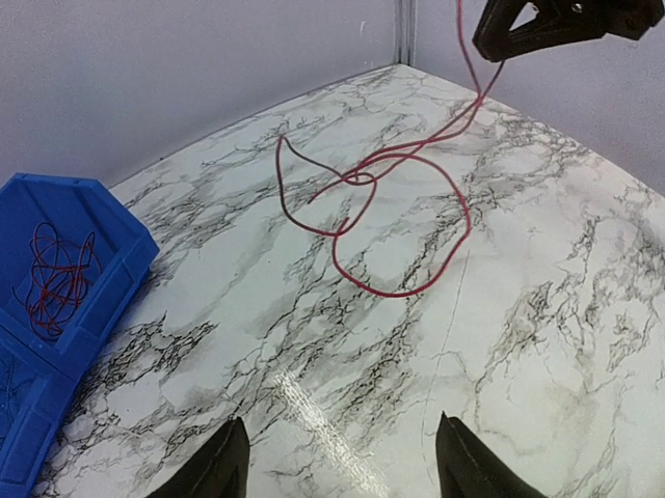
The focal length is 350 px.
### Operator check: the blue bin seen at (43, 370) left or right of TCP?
left

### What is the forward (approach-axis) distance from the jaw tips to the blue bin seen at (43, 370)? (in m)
0.077 metres

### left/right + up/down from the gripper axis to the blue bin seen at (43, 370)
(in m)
0.231 metres to the left, 0.075 metres down

